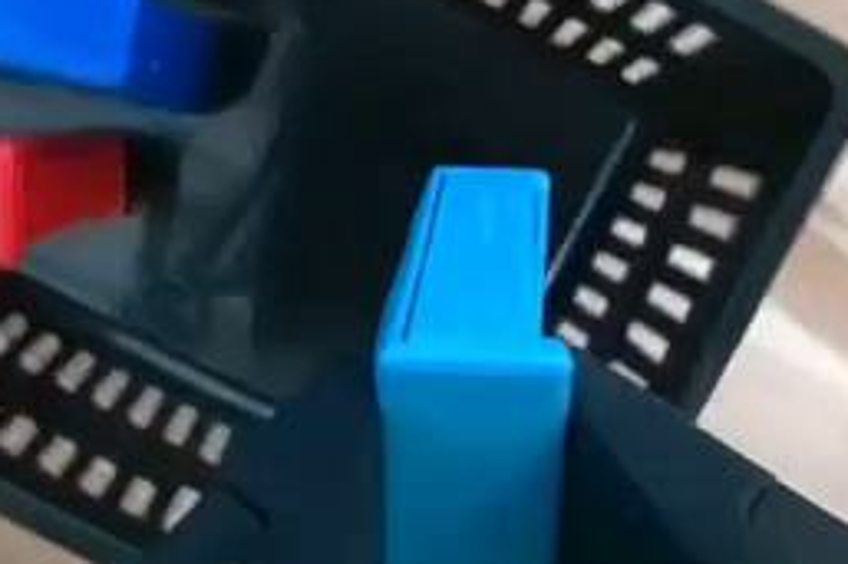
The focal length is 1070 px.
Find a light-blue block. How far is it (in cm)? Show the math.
Location: (473, 374)
Opposite edges: (384, 432), (565, 432)
Apparent size = 565 − 384 = 181 px
Actual size ≈ 1.5 cm
Distance from the camera = focal length × actual size ÷ apparent size = 1070 × 1.5 ÷ 181 = 8.9 cm
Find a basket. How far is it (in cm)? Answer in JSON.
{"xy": [28, 387], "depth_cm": 17.0}
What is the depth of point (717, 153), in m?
0.165
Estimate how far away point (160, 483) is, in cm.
16.5
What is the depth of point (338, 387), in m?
0.094
